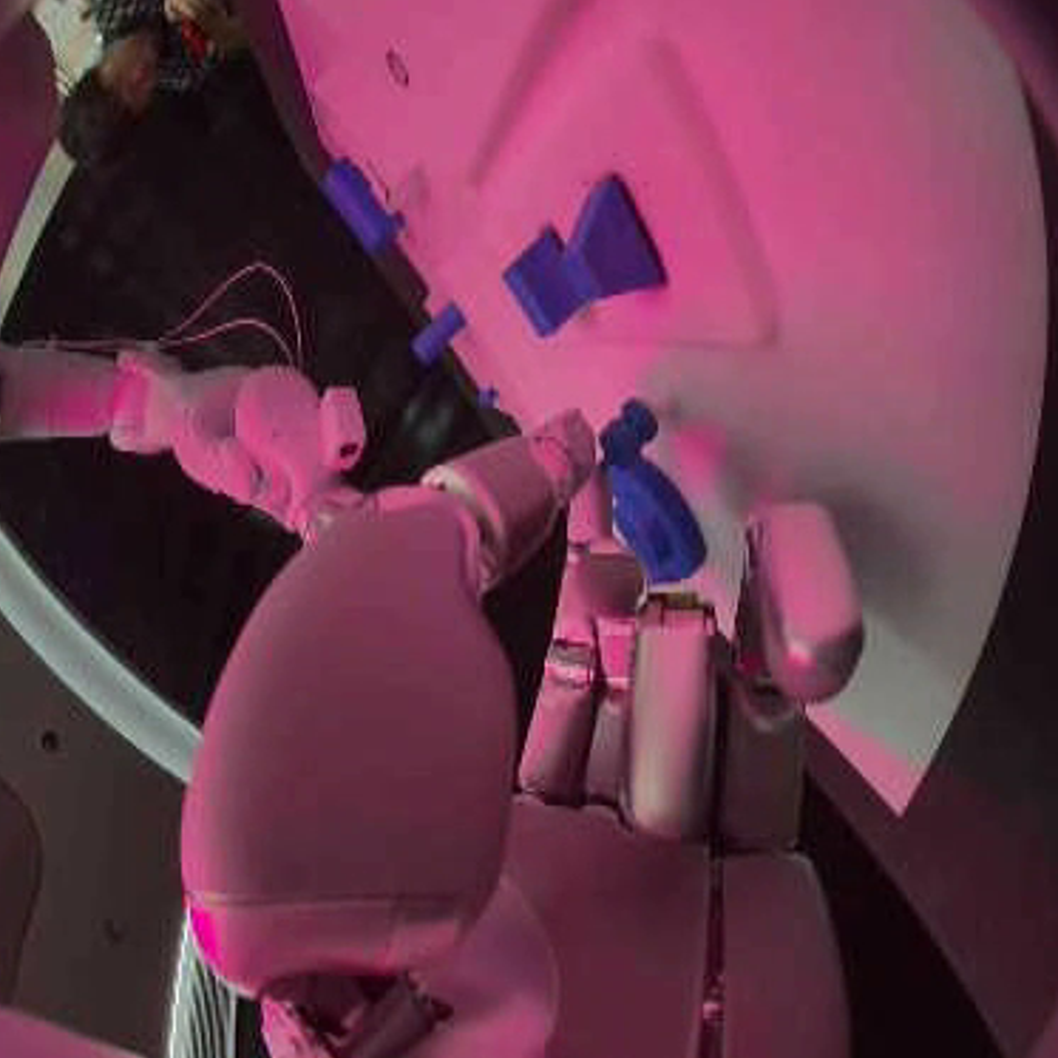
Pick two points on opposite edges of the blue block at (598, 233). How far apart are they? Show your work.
True span: about 1.7 cm
Edge pixels: (585, 202), (623, 291)
Apparent span = sqrt((623 - 585)^2 + (291 - 202)^2) = 97 px
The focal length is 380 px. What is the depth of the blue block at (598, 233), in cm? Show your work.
Depth = focal length * true span / apparent span = 380 * 1.7 / 97 = 6.7 cm
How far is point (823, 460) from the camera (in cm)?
6.7
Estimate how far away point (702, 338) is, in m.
0.073
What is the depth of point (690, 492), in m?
0.139
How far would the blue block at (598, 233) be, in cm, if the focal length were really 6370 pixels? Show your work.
Depth = focal length * true span / apparent span = 6370 * 1.7 / 97 = 111.6 cm
